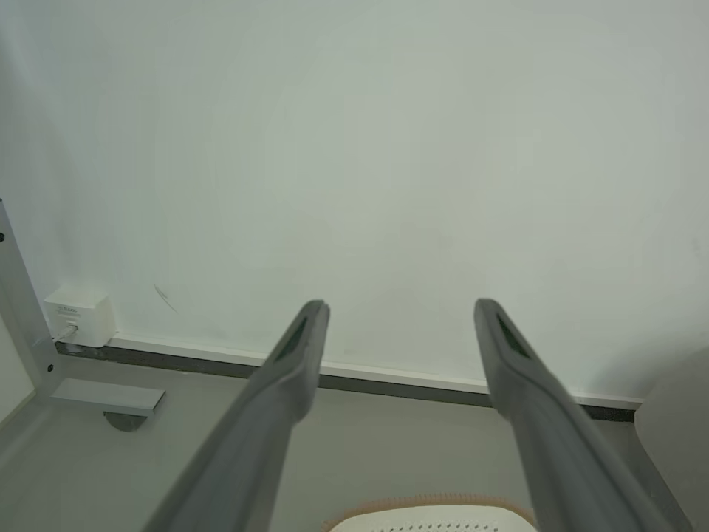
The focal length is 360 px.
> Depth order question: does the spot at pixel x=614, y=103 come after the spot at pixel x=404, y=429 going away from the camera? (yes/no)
no
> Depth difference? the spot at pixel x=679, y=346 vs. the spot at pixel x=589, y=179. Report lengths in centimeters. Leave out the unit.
12.0
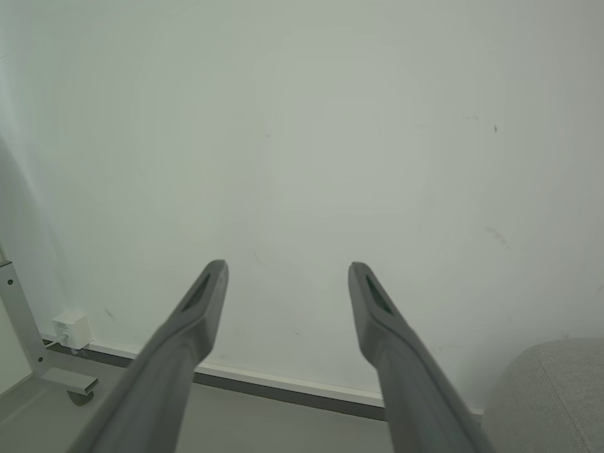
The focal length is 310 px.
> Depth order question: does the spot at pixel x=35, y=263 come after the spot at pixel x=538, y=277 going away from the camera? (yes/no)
yes
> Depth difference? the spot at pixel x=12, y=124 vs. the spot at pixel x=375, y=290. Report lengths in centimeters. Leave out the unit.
62.9
